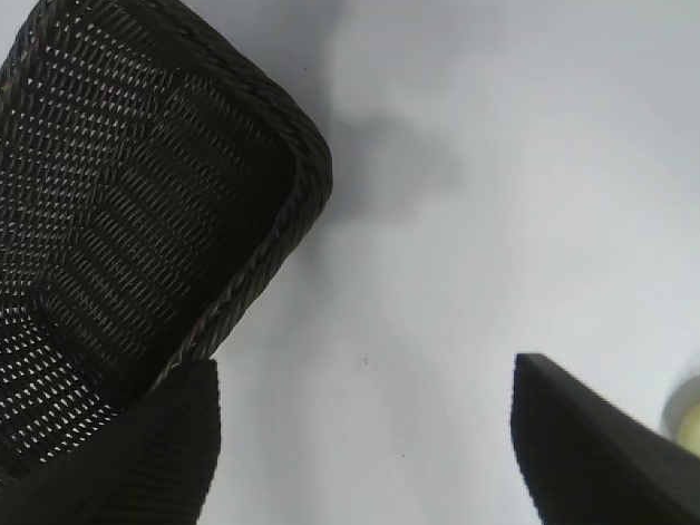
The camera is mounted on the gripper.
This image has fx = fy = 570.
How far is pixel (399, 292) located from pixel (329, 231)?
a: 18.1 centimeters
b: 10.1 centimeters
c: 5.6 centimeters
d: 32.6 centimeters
c

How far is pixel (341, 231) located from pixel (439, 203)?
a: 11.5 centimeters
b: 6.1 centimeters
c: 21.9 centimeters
b

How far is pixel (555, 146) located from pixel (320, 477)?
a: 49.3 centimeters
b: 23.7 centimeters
b

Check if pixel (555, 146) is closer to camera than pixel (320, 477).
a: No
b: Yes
b

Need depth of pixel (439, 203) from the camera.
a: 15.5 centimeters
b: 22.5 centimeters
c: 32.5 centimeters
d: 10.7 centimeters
c

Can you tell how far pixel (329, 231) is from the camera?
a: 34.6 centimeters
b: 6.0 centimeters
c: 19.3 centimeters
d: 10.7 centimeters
a

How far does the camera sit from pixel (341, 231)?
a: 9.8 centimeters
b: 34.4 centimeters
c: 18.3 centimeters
b

